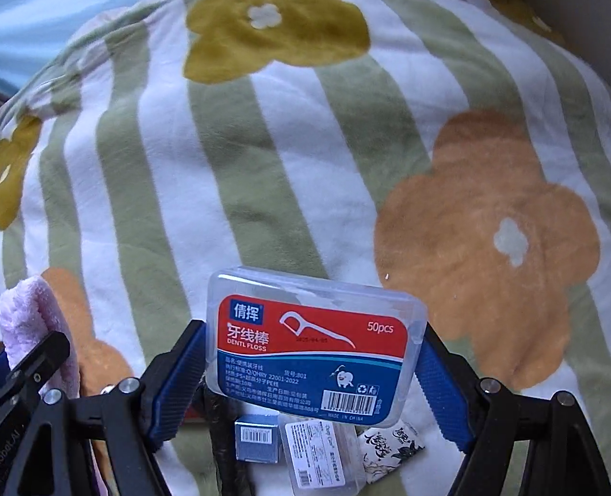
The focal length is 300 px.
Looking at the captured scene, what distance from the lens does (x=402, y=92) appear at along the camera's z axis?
0.25 meters

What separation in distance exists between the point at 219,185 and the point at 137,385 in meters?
0.24

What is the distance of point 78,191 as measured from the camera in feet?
0.97

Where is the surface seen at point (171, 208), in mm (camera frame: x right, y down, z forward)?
(-140, -41, 282)

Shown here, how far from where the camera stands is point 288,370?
93mm

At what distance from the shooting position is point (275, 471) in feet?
0.72

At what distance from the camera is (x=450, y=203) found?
0.25 metres

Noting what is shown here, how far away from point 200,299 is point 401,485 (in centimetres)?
25.9

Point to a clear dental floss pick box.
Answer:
(314, 347)

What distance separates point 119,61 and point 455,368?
551 millimetres

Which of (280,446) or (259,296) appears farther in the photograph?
(280,446)

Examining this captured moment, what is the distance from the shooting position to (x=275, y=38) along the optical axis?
29.3cm

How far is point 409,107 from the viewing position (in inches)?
9.76

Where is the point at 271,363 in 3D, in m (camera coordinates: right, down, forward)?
(-0.012, 0.040, 0.094)

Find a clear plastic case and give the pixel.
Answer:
(324, 462)

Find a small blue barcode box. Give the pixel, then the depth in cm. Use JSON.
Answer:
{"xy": [258, 443], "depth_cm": 20.3}

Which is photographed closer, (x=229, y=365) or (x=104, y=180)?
(x=229, y=365)

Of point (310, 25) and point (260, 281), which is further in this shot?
point (310, 25)

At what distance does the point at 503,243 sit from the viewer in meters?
0.23

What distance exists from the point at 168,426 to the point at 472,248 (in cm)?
26.6
